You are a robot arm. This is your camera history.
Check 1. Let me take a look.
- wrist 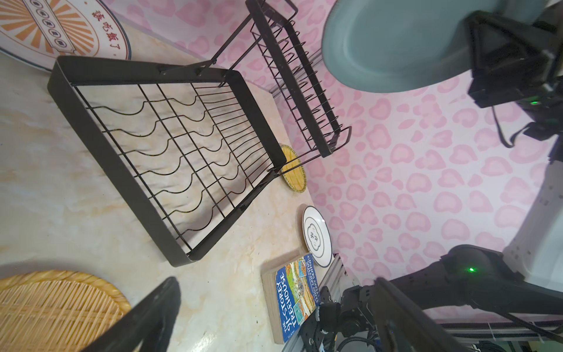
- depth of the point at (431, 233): 67.8 centimeters
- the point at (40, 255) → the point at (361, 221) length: 84.1 centimeters
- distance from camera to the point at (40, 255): 21.0 centimeters
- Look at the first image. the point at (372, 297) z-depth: 9.6 centimeters
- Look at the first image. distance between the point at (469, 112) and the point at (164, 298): 86.3 centimeters
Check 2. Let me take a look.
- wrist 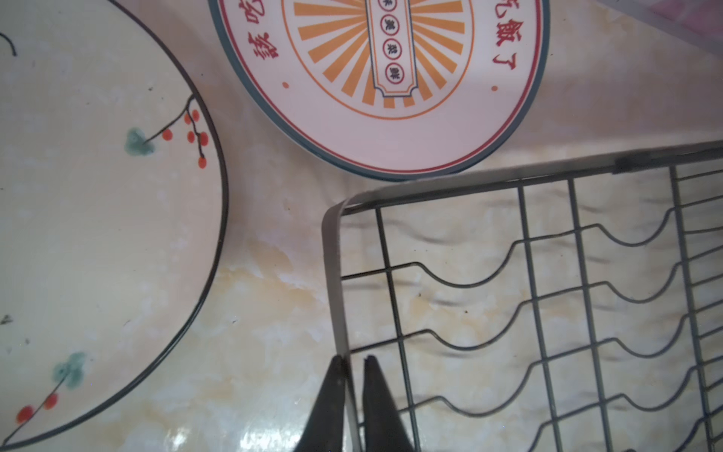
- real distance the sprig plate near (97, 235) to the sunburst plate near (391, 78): 18.4 centimeters
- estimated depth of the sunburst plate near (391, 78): 16.3 centimeters
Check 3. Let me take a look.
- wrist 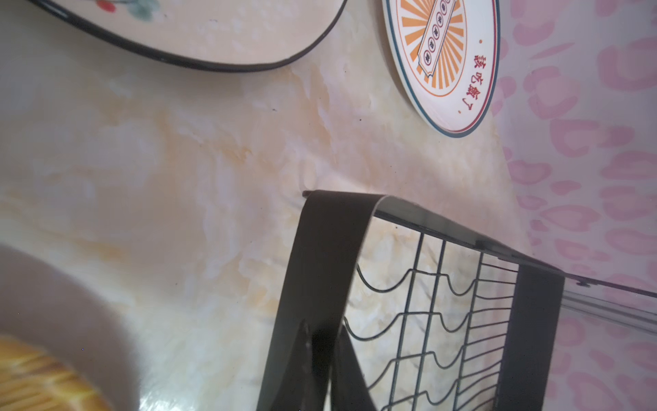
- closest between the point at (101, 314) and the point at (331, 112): the point at (101, 314)
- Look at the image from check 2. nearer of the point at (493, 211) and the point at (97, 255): the point at (97, 255)
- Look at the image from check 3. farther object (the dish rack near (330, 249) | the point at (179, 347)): the point at (179, 347)
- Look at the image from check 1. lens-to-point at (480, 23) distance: 22.9 centimeters
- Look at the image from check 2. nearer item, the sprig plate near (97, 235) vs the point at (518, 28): the sprig plate near (97, 235)
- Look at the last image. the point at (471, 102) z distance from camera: 24.9 centimeters
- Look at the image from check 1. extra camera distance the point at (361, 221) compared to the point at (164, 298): 70.6 centimeters
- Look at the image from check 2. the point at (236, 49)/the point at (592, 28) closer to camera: the point at (236, 49)
